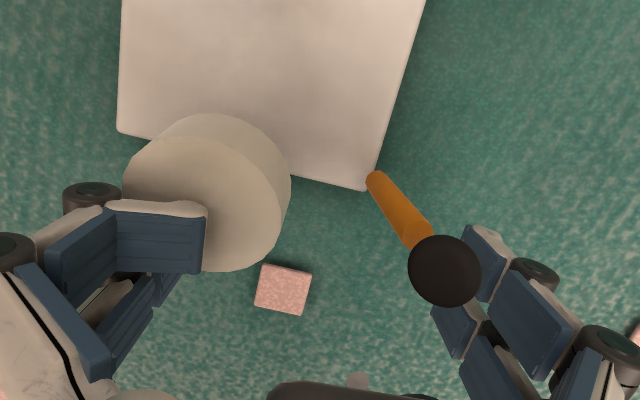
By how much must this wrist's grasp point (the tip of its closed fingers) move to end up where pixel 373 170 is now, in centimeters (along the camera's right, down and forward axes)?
(2.4, -3.5, 1.6)

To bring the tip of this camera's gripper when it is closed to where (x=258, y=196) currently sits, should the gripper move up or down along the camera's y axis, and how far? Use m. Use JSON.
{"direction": "up", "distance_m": 0.023}

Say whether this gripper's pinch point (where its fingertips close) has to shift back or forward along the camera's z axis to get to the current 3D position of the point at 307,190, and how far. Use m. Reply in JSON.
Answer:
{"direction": "forward", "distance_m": 0.038}

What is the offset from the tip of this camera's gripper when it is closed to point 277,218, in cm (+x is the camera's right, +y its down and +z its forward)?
(-1.5, -1.6, -3.5)

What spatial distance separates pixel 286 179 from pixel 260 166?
0.060ft

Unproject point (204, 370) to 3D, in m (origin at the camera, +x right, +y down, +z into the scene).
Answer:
(-0.075, 0.111, 0.230)

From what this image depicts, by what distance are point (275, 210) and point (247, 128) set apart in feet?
0.095

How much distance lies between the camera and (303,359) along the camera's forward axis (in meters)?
0.225

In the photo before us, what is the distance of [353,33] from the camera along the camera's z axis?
0.144 meters

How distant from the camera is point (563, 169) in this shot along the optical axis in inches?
7.02

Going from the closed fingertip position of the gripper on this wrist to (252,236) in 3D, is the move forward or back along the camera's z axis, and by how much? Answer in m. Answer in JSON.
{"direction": "back", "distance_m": 0.031}

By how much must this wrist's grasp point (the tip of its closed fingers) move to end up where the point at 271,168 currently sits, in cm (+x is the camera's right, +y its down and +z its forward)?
(-1.7, -3.2, -3.6)

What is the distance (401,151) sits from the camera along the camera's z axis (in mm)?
178

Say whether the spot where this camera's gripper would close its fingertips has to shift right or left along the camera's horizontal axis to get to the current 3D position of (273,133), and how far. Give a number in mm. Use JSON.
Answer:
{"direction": "left", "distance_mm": 22}

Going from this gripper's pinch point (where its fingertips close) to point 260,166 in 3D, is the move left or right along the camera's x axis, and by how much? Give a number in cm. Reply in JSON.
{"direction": "left", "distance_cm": 1.9}

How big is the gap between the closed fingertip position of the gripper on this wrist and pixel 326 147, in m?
0.047

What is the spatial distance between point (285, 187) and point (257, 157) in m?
0.017

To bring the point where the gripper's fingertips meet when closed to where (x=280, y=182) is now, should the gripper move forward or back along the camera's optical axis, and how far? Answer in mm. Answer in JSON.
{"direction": "back", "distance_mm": 33}

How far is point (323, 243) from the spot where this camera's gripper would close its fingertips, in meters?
0.049

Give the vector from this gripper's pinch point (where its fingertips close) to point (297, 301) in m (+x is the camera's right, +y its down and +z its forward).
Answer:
(-0.014, 0.036, 0.055)
